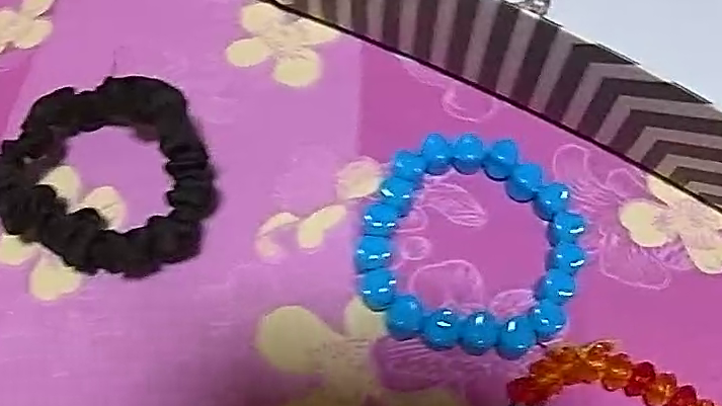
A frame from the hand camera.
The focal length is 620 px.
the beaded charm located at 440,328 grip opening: 2.3 in
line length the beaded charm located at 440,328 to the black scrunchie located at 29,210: 4.5 in
